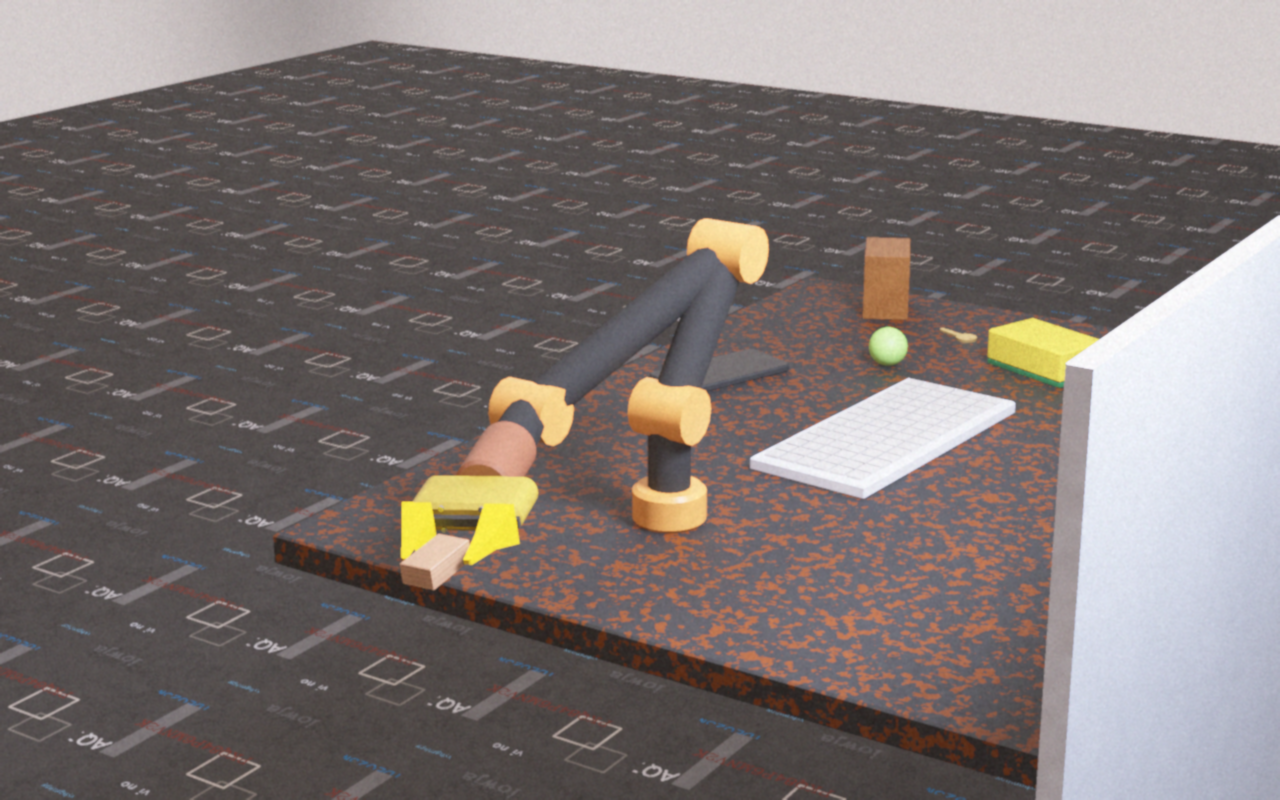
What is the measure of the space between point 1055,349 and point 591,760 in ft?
3.121

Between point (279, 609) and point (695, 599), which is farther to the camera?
point (279, 609)

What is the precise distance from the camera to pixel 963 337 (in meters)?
2.409

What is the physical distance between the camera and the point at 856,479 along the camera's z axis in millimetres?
1956

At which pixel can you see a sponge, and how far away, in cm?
[1036, 349], 226.2 cm

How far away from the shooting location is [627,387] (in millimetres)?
2256

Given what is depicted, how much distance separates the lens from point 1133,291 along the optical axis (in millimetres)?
4951

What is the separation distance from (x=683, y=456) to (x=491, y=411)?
0.586 feet

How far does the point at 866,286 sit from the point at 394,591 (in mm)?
884

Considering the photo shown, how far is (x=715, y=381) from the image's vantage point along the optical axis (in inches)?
88.51

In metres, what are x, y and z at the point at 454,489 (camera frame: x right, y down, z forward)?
(-0.152, 0.073, 1.689)

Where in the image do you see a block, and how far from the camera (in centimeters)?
(434, 562), 158.6 centimeters

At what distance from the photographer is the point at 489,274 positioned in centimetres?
511.3

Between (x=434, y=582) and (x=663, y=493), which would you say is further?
(x=663, y=493)

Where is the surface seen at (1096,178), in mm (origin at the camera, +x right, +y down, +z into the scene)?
(1344, -652, 6058)

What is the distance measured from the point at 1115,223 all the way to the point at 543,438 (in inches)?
158.22

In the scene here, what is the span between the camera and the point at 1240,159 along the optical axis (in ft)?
20.625

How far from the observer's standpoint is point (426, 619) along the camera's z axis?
3.247m
